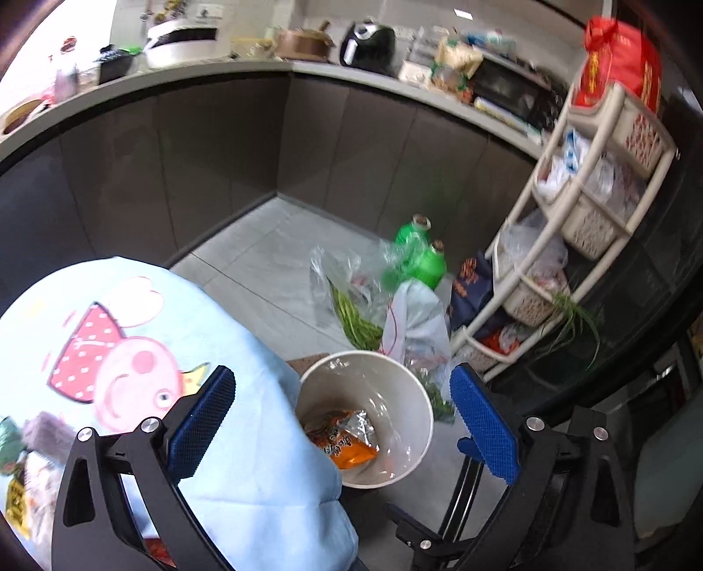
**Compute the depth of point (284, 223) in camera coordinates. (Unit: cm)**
133.3 cm

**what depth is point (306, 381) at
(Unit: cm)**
35.3 cm

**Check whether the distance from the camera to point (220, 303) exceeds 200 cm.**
no

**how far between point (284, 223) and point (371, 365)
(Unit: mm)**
1102 mm

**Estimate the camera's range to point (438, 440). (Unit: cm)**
77.6 cm

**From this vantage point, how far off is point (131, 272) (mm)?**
272 mm

